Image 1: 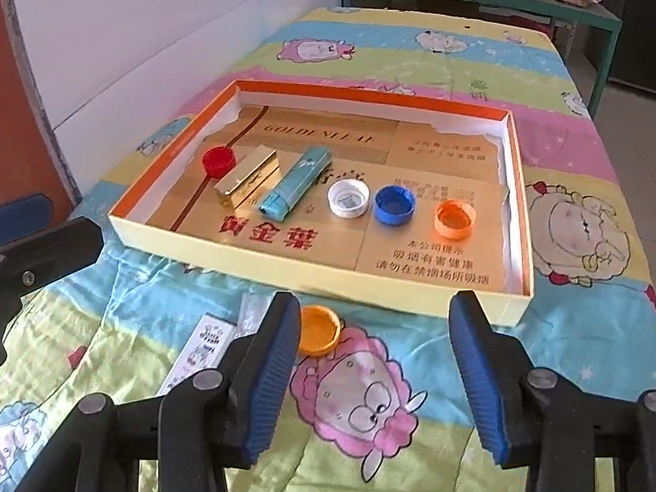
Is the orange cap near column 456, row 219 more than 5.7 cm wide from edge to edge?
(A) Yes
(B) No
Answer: (B)
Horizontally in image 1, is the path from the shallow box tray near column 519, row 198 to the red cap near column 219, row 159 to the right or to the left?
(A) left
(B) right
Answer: (A)
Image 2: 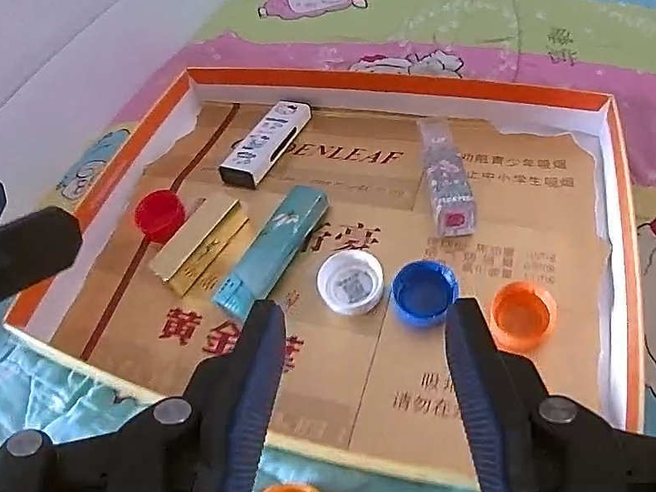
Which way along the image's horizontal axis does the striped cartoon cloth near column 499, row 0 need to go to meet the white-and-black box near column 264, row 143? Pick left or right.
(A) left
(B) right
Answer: (A)
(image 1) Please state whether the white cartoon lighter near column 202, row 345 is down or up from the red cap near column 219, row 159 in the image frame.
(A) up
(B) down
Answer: (B)
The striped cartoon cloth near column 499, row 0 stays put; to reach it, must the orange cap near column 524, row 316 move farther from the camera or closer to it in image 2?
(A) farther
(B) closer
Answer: (A)
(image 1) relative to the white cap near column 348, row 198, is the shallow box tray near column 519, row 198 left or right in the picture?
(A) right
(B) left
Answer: (A)
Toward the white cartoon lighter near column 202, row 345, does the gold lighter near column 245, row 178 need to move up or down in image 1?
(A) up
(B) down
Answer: (B)
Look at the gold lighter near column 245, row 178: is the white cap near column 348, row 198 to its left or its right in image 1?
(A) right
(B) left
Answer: (A)
